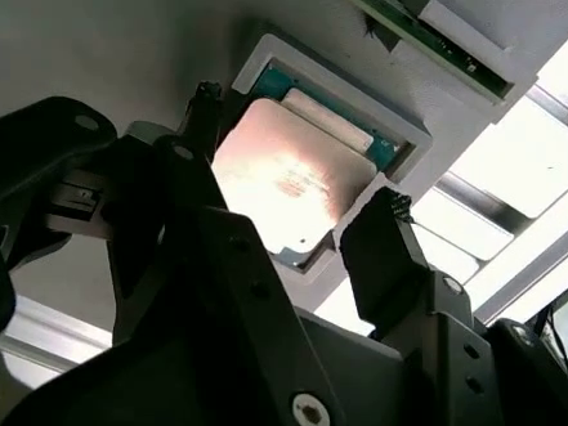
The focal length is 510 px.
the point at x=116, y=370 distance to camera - 0.065 meters.
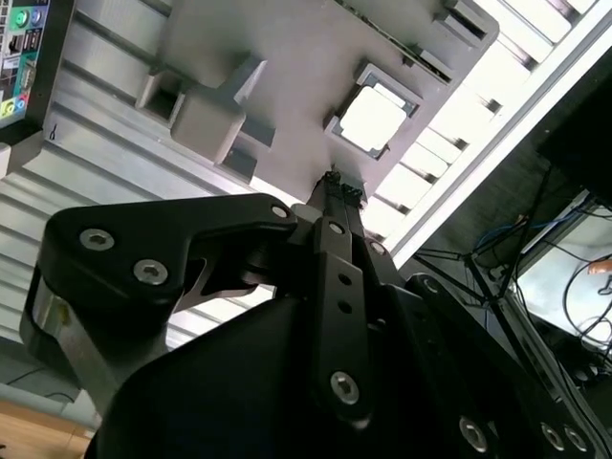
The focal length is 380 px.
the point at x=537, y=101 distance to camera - 0.316 meters.
